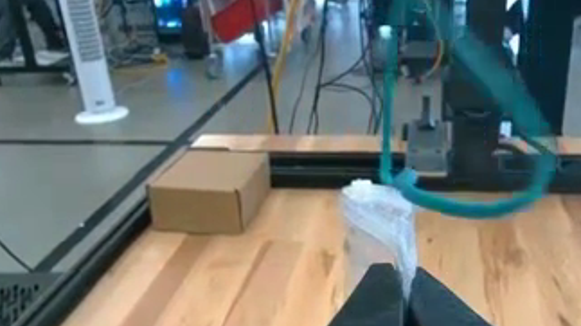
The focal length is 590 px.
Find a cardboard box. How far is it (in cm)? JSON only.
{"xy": [209, 190], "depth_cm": 60.8}
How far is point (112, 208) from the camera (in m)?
2.334
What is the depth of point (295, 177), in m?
0.714
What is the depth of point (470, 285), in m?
0.521
